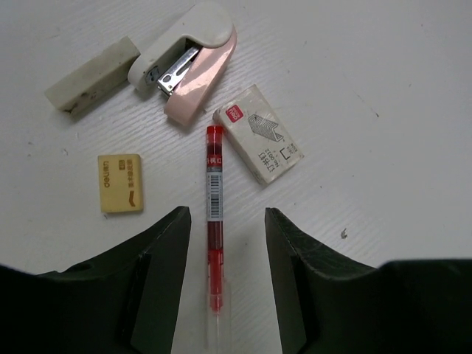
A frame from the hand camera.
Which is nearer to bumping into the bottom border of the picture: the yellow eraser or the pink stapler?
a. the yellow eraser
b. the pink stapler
a
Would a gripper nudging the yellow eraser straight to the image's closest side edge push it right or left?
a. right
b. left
b
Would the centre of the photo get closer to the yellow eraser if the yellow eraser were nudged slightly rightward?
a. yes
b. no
a
